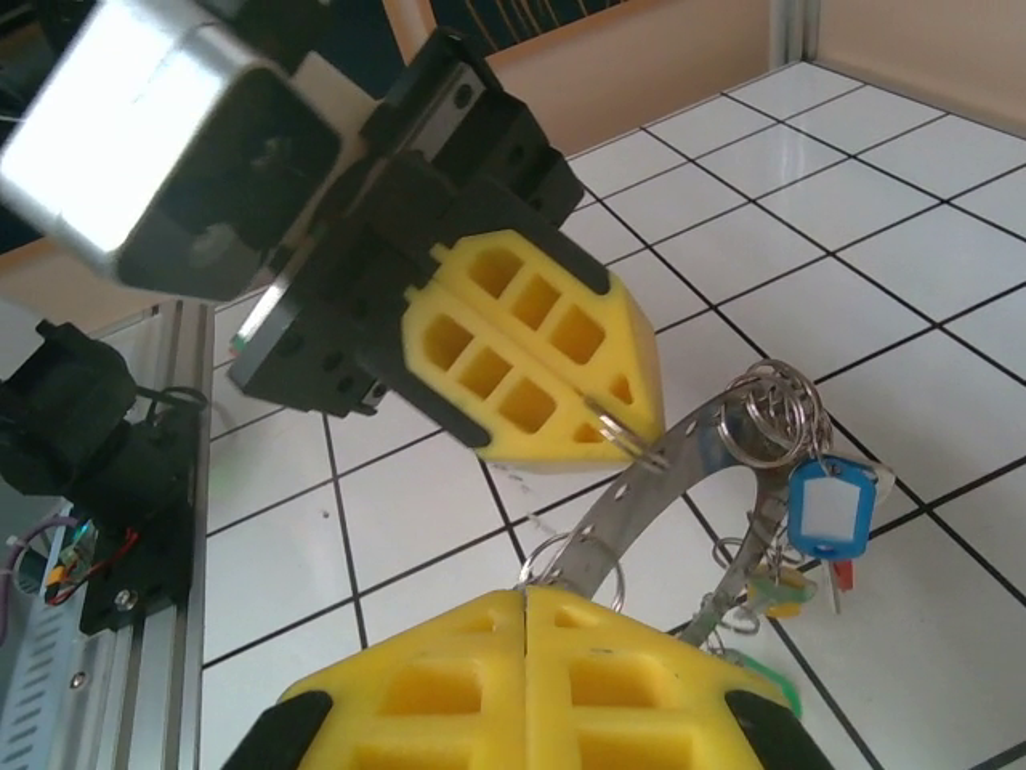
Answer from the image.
depth of the blue tag = 155mm
the blue tag grasp width = 19mm
